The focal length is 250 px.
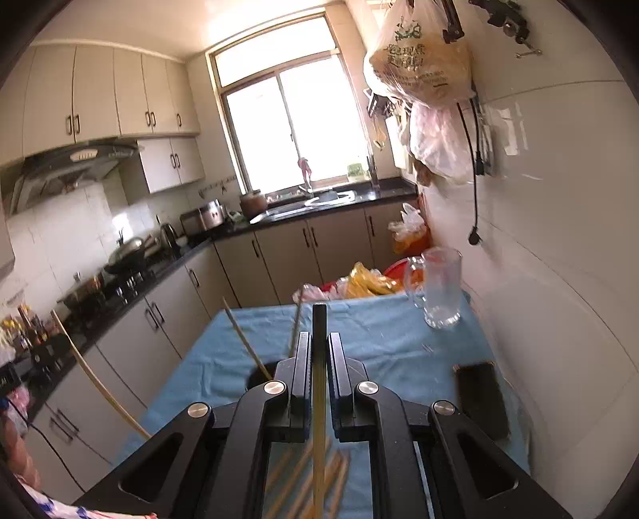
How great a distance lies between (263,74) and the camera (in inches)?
61.91

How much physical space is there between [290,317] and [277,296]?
1.220m

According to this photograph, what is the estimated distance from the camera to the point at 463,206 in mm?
655

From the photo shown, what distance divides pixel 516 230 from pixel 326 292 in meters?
0.784

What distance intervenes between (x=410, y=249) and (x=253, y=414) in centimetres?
130.5

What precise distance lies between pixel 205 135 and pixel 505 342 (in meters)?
2.482

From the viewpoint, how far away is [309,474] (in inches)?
10.26

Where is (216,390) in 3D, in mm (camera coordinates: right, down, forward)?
(-206, 240, 443)

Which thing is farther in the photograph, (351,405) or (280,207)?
(280,207)

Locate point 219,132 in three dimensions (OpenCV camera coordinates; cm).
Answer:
(-85.5, -128.3, 179.9)

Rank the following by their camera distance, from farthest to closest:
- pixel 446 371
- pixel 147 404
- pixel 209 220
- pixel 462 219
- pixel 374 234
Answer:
pixel 209 220, pixel 374 234, pixel 147 404, pixel 462 219, pixel 446 371

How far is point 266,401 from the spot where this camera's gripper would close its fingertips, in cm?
6.1

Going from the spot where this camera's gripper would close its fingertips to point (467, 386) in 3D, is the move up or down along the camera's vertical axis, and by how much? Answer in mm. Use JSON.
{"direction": "down", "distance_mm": 141}

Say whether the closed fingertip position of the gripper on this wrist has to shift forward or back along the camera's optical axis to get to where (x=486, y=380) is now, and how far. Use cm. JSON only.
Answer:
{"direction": "forward", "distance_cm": 17.1}

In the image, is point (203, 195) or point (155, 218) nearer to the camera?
point (155, 218)

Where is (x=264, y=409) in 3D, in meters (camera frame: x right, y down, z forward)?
(-0.016, 0.042, 0.067)

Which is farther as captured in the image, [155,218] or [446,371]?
[155,218]

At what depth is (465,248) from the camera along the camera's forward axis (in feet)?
2.334

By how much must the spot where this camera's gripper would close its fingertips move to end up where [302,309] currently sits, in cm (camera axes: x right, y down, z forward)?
(-3.4, 5.2, 52.0)

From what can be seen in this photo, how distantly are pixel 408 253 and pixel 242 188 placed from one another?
1.553 m

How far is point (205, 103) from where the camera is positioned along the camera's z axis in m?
1.664

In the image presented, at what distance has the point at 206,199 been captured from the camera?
211.1cm

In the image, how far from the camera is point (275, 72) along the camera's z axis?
155.6cm

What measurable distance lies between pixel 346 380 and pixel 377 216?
143.8 cm

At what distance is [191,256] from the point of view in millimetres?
1447

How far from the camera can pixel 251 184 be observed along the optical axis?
6.946 ft

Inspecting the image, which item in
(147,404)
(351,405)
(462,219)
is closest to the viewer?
(351,405)
